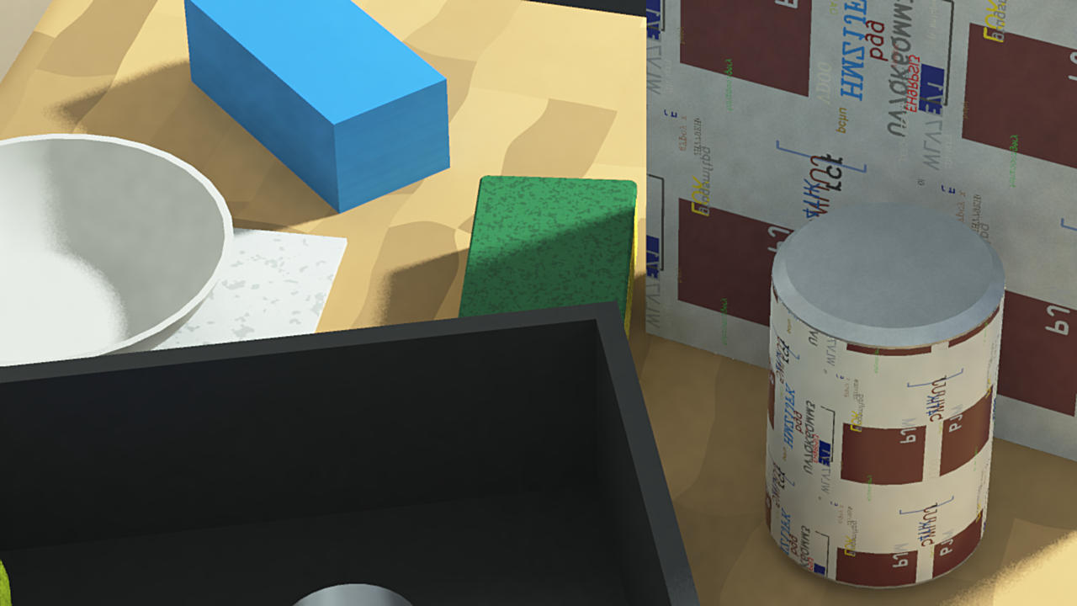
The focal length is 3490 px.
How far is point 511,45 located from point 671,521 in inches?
15.13

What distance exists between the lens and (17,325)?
125.9 cm

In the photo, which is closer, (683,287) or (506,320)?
(506,320)

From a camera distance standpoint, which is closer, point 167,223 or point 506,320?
point 506,320

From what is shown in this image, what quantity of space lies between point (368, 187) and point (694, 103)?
0.592ft

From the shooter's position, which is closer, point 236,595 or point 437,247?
point 236,595

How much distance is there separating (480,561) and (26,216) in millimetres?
249

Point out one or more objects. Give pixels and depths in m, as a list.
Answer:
- block [323, 93]: 1.310 m

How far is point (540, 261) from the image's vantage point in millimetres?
1242

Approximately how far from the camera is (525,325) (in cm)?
114.4

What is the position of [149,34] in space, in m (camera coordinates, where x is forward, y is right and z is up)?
(1.419, -0.158, 0.109)

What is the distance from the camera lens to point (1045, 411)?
1192 mm

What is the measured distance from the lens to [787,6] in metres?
1.144

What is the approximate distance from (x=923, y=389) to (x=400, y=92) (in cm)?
29.6

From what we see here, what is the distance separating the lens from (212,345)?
1138mm

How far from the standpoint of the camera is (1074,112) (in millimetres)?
1115

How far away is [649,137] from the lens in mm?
1205

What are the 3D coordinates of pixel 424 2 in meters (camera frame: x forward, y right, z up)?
(1.433, -0.047, 0.123)
